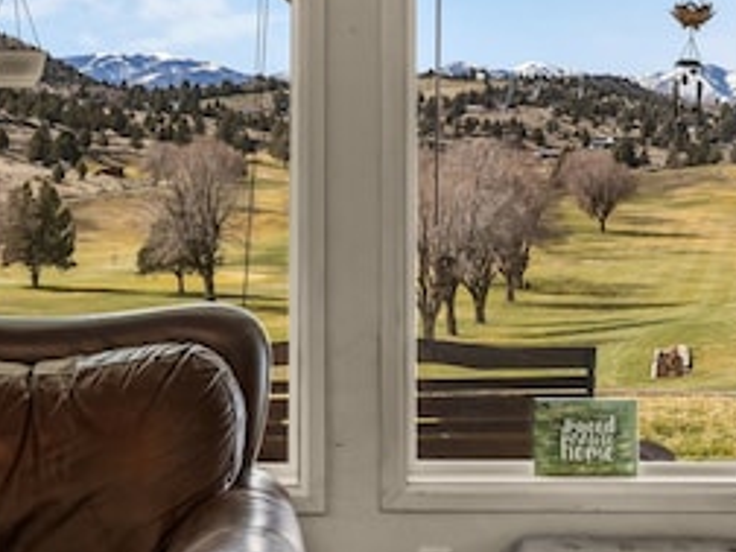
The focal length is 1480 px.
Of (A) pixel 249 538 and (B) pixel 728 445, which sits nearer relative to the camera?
(A) pixel 249 538

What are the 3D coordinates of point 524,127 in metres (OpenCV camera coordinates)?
(0.37, -0.35, 3.48)

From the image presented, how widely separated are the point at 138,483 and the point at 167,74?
109cm

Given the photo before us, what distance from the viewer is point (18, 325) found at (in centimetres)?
302

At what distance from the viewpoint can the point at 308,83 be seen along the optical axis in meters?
3.31

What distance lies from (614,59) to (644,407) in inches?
32.3

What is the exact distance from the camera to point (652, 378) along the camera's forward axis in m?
3.54

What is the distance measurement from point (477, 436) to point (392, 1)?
1.03m

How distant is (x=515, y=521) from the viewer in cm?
338

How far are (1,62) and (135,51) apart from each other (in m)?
0.31

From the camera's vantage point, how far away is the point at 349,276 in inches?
132

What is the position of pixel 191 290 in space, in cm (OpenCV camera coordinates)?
(-42, 3, 350)

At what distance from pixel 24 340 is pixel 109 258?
0.54m

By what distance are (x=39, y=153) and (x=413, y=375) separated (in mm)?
1015

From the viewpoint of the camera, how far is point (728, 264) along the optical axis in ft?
11.5

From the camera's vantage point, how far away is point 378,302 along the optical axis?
3349mm

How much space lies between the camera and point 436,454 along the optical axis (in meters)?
3.51

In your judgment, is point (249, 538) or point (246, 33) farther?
point (246, 33)

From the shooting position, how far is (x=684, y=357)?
3.54 meters

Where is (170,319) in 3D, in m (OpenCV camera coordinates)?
(-0.40, 0.09, 3.02)

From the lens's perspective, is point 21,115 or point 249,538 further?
point 21,115
